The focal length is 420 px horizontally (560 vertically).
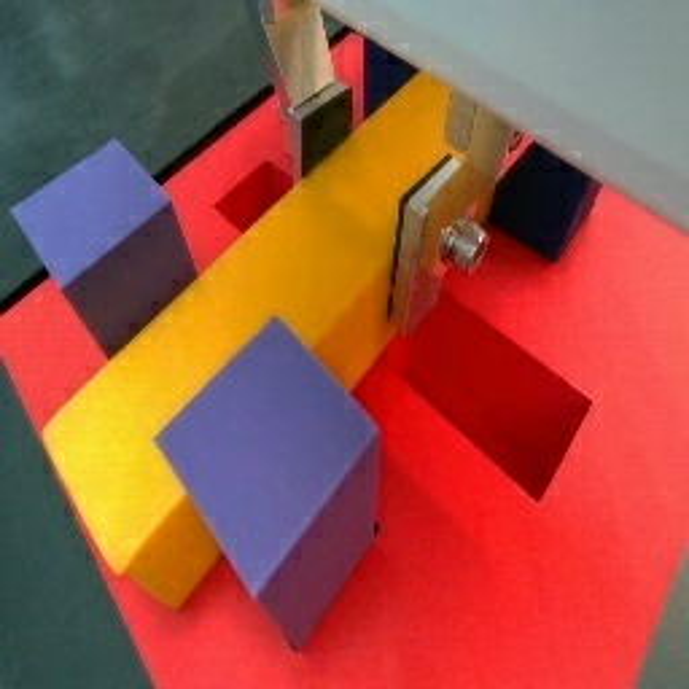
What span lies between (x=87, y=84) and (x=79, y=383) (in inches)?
7.92

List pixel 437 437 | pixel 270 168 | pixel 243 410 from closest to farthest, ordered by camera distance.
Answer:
pixel 243 410 < pixel 437 437 < pixel 270 168

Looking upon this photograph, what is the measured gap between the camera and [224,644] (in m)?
0.112

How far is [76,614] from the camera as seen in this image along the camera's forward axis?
0.173m

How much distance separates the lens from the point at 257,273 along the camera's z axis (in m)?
0.117

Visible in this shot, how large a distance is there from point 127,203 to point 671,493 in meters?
0.163

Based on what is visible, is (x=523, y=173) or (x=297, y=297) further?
(x=523, y=173)

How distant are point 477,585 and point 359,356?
0.059m

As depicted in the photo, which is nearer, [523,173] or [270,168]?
[523,173]

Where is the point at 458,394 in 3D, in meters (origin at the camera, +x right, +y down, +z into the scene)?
(0.053, 0.015, 0.181)

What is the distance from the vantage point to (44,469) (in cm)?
20.7

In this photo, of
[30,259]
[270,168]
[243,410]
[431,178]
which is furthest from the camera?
[30,259]

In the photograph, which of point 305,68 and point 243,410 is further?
point 305,68

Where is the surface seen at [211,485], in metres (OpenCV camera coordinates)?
(-0.022, 0.018, 0.073)

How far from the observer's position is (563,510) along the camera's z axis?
0.119m

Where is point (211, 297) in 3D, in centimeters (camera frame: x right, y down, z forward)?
(-3.4, -1.0, 11.4)

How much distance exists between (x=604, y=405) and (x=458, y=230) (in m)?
0.069

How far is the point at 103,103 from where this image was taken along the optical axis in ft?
0.938

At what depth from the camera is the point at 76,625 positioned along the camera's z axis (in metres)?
0.171

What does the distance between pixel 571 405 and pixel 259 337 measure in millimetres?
109

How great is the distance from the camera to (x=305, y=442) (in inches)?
2.99

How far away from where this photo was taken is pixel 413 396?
0.141 meters

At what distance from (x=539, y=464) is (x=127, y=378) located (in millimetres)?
149
